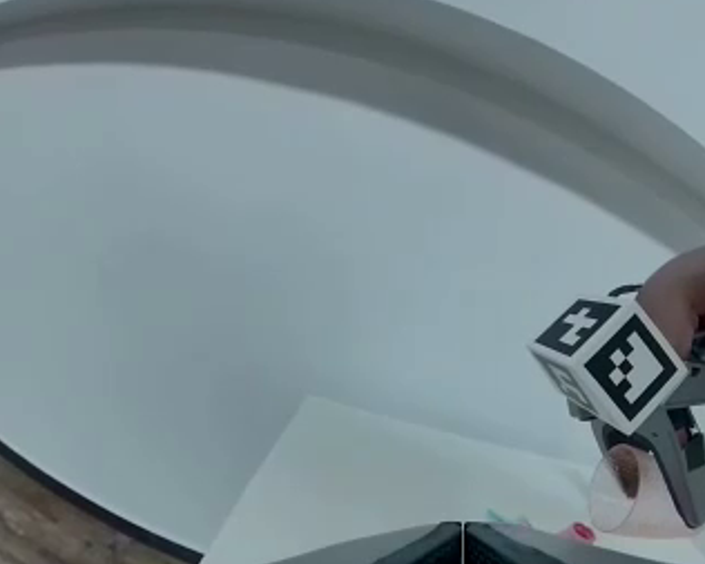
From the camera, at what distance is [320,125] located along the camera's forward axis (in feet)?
2.265

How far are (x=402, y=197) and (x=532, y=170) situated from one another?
263mm

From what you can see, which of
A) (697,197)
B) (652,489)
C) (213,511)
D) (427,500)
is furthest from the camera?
(213,511)

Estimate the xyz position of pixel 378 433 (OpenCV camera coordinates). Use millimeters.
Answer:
(37, 274, 578)

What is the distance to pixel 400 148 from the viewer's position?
0.661 m

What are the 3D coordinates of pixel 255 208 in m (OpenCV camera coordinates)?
(-0.197, -0.150, 0.723)

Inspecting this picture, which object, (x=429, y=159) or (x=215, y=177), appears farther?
(x=215, y=177)

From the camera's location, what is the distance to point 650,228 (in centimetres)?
56.0

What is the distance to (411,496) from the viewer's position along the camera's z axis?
0.417 meters

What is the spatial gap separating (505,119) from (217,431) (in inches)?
36.70

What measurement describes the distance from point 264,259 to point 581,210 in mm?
654

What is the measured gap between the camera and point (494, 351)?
639 mm

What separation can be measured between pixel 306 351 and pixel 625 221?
737 millimetres

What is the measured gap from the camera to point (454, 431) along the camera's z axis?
0.663m

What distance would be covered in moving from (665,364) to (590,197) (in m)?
0.571

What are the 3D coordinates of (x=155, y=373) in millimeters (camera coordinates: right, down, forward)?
(-489, 197, 801)

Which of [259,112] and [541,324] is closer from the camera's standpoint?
[541,324]

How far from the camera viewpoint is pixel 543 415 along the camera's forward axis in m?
0.620

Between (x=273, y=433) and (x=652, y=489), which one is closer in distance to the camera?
(x=652, y=489)

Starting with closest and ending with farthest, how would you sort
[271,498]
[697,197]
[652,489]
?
[652,489], [271,498], [697,197]

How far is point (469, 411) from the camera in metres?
0.654

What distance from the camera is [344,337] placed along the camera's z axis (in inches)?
27.47

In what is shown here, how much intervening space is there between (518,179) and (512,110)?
145 mm
